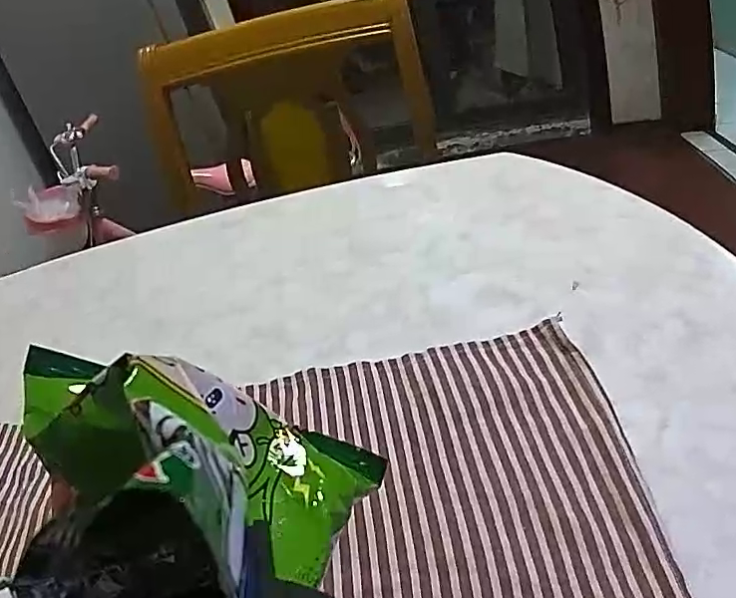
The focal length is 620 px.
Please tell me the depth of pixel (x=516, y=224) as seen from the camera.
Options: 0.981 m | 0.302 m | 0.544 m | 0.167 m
0.544 m
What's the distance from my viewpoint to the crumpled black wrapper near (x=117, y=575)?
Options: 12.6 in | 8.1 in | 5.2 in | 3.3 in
3.3 in
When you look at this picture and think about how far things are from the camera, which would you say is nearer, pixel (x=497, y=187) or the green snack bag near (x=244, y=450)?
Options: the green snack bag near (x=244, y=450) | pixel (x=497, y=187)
the green snack bag near (x=244, y=450)
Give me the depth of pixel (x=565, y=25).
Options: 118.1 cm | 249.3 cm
249.3 cm
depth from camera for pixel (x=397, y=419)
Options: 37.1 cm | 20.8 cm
37.1 cm
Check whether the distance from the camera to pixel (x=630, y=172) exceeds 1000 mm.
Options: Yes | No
Yes
